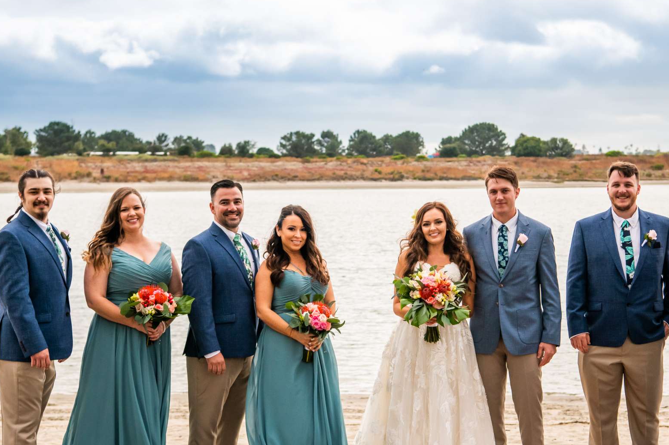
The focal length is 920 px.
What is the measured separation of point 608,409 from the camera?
612 cm

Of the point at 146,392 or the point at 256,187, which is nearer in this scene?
the point at 146,392

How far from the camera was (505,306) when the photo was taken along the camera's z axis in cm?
608

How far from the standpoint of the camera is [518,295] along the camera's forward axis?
240 inches

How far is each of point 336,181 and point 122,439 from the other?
5312 cm

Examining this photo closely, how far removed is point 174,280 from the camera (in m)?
6.18

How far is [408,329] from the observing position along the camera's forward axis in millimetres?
6010

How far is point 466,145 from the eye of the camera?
7428 cm

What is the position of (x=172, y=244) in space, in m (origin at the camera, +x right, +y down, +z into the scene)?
(-5.49, 0.76, 31.72)

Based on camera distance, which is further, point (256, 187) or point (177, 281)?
point (256, 187)

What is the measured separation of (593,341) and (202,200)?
59.9 metres

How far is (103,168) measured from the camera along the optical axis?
5465 cm

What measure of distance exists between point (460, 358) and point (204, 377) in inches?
66.9

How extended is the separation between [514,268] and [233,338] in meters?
1.94

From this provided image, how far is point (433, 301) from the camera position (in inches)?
224

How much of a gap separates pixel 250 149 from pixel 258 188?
8.70 m

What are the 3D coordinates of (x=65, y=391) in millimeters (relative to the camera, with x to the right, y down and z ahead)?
(-3520, 2229, 12283)

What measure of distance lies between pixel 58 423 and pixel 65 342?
447 cm

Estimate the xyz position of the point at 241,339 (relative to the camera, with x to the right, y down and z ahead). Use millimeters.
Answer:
(-616, 785, 6179)

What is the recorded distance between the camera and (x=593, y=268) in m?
6.16
